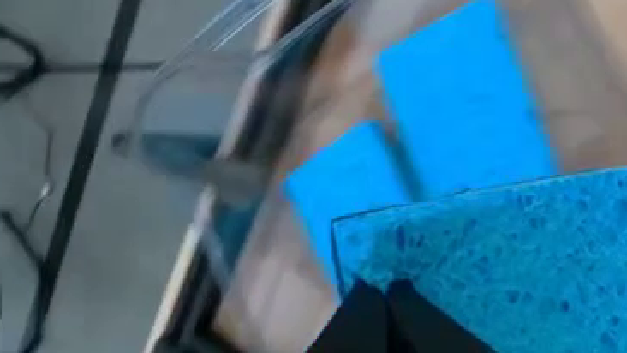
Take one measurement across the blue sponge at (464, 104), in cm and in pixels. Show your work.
Physical size ≈ 6.1 cm
Edges: (398, 130), (526, 82)
Size in pixels = √((526 - 398)² + (130 - 82)²) = 137 px
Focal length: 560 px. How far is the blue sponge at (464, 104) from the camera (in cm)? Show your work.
Depth = focal length × physical size / size in pixels = 560 × 6.1 / 137 = 24.9 cm
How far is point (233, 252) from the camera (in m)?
0.329
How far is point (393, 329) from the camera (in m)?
0.085
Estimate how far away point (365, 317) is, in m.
0.087
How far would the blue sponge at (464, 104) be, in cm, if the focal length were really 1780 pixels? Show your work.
Depth = focal length × physical size / size in pixels = 1780 × 6.1 / 137 = 79.3 cm
